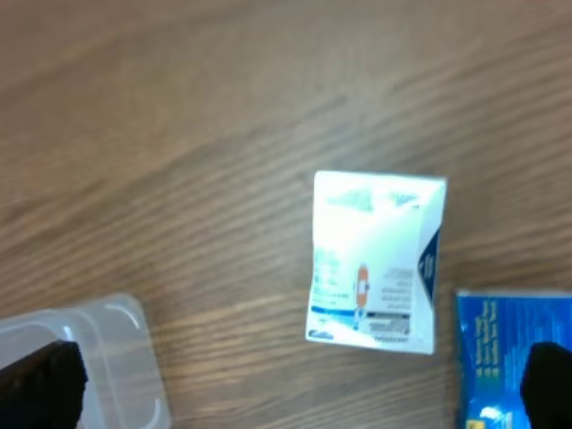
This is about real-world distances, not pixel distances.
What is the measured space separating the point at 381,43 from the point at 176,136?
0.531ft

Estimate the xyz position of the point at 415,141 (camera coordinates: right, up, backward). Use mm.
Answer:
(89, 50, -318)

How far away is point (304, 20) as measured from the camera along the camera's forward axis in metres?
0.33

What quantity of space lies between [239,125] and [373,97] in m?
0.10

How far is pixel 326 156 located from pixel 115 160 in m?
0.16

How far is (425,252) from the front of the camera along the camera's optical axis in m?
0.29

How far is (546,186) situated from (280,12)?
0.22 m

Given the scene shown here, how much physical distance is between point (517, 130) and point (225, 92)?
0.671ft

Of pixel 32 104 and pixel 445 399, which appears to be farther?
pixel 32 104

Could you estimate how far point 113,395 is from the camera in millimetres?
367

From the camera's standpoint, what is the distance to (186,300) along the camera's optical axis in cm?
35.4

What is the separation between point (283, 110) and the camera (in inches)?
13.12

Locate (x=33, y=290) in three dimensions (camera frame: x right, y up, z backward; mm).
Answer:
(-200, -60, -377)

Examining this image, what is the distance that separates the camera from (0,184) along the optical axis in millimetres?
377

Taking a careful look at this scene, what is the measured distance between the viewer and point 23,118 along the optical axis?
0.37 m

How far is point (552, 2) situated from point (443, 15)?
0.230 feet

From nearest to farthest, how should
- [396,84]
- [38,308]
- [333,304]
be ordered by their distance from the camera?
1. [333,304]
2. [396,84]
3. [38,308]

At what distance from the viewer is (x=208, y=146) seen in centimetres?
34.4

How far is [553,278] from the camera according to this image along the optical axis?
30.6 centimetres

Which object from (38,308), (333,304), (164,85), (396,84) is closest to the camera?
(333,304)

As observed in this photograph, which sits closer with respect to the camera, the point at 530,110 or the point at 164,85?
the point at 530,110

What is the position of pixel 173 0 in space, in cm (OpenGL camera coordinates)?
(-8.4, 16.0, -34.3)

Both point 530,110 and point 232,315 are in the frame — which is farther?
point 232,315
